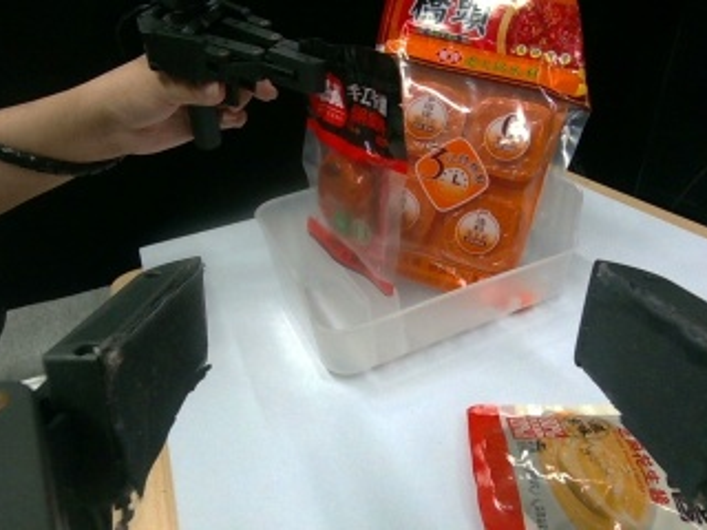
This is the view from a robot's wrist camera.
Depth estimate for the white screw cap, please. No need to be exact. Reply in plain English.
I don't see the white screw cap anywhere in the frame.

From the camera, how far is the spot at (x=378, y=160)? No need to be exact. Reply in plain English.
12 in from the camera.

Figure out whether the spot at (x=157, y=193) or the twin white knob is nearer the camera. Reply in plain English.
This photo doesn't show any twin white knob.

How do the spot at (x=423, y=34) and the spot at (x=149, y=80) compare, which is closer to the camera? Reply in plain English.
The closer one is the spot at (x=149, y=80).

